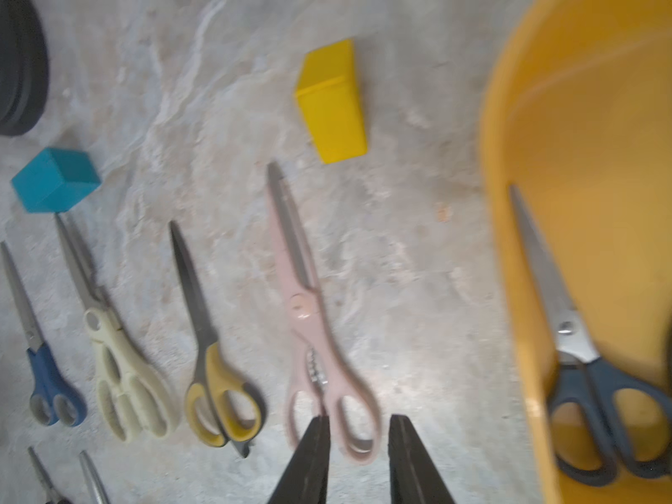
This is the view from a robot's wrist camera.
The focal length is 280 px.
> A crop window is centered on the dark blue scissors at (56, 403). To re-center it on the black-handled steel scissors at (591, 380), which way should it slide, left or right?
Right
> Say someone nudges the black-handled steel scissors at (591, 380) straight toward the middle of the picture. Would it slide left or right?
Left
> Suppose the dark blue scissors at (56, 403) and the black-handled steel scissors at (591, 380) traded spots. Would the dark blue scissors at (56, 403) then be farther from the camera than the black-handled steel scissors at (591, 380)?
No
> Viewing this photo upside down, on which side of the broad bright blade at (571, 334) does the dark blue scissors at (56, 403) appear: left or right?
Right
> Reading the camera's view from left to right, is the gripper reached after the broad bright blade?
No
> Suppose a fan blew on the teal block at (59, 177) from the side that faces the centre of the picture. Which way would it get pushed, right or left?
Left
